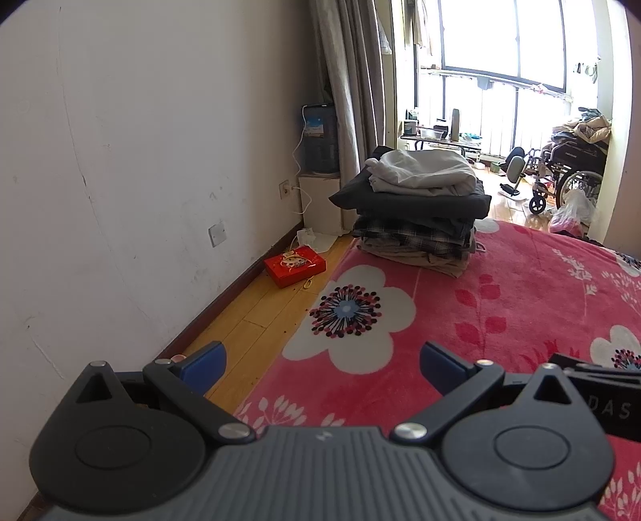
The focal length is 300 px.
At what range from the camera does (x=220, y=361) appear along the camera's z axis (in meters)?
0.120

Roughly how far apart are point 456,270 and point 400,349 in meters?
0.242

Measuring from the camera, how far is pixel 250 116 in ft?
3.870

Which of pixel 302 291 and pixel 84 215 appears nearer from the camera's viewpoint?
pixel 84 215

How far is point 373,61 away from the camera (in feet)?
4.321

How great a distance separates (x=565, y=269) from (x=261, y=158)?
129.3 cm

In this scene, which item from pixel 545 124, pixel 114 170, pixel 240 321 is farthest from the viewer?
pixel 545 124

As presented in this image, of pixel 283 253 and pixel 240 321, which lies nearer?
pixel 240 321

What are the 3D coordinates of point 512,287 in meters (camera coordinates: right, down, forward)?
(0.396, 0.028, 0.533)

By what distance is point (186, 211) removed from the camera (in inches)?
40.18

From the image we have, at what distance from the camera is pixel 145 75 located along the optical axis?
673mm

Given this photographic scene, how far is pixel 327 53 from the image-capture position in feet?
4.010

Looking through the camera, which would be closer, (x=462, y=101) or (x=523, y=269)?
(x=523, y=269)

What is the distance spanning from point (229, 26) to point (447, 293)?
1281 millimetres

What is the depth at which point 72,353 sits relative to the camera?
66.4 centimetres

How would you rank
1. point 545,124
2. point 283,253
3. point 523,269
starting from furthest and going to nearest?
point 545,124 > point 283,253 > point 523,269

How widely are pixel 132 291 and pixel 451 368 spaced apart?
3.407ft

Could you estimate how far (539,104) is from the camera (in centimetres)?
212.8

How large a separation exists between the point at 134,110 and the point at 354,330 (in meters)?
0.909

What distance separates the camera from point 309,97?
151.3 centimetres

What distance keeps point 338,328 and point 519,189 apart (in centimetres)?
236.4

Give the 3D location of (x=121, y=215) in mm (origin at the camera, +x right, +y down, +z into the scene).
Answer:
(-634, -186, 776)

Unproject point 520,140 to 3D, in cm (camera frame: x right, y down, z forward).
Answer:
(214.7, -144.7, 247.9)
